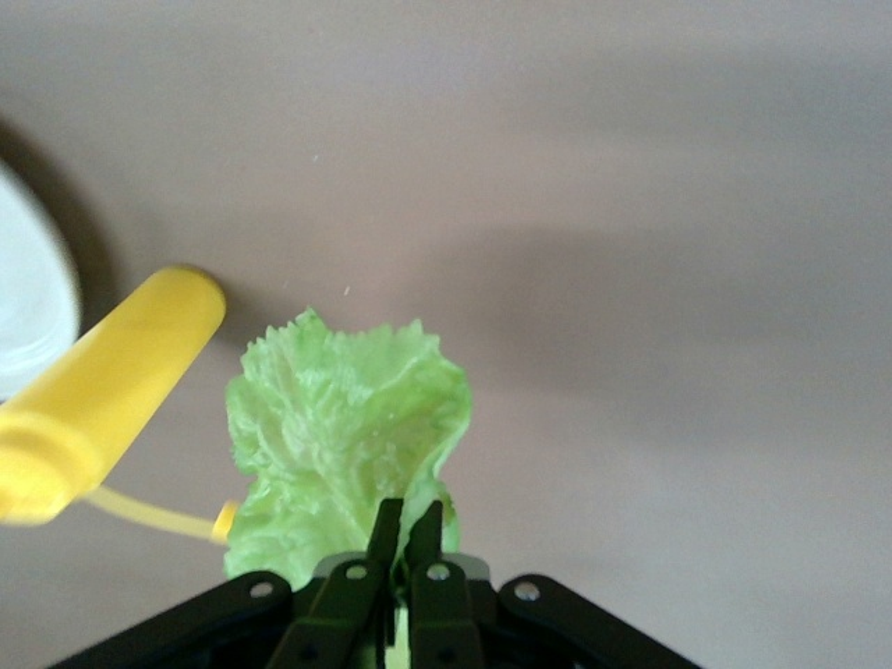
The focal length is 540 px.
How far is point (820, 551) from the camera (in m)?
0.425
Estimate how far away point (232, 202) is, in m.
0.284
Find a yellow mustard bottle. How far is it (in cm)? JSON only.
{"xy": [70, 425], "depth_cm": 20.8}
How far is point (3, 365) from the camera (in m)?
0.335
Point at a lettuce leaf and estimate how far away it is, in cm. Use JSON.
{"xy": [349, 421], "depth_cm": 16.7}
